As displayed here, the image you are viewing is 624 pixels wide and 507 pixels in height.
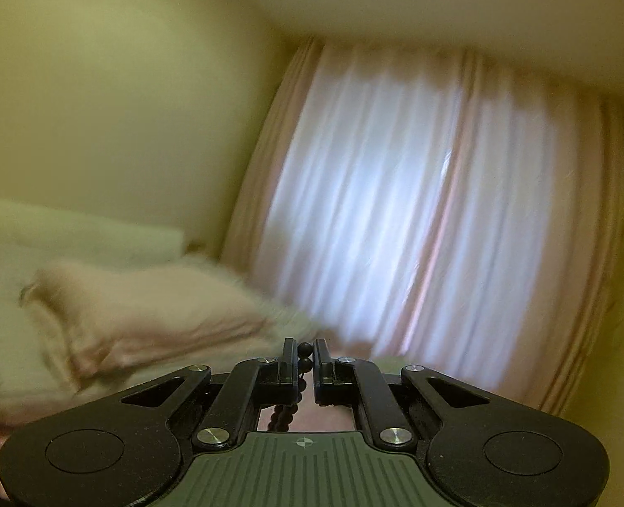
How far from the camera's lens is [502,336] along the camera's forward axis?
160.9 cm

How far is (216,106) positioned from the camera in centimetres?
207.0

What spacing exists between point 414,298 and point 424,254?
0.28 m

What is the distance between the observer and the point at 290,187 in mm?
2317

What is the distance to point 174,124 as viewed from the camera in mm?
1815

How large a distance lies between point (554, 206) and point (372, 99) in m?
1.52

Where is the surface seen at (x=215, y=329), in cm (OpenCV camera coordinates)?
(-28.7, 22.5, 87.7)

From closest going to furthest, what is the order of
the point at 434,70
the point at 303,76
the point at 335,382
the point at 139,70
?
the point at 335,382 → the point at 139,70 → the point at 434,70 → the point at 303,76

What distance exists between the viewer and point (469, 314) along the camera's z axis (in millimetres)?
1703

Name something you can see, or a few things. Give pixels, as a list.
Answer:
- dark beads (305,347)

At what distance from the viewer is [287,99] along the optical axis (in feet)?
8.04

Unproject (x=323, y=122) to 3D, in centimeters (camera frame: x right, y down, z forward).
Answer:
(9.2, -103.0, 229.2)

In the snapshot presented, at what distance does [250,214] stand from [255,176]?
1.044 ft

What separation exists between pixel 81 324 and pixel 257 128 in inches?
92.71

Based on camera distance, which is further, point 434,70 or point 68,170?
point 434,70

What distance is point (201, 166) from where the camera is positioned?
213.0 centimetres

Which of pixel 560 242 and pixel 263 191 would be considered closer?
pixel 560 242

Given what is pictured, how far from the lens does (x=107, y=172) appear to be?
1497mm
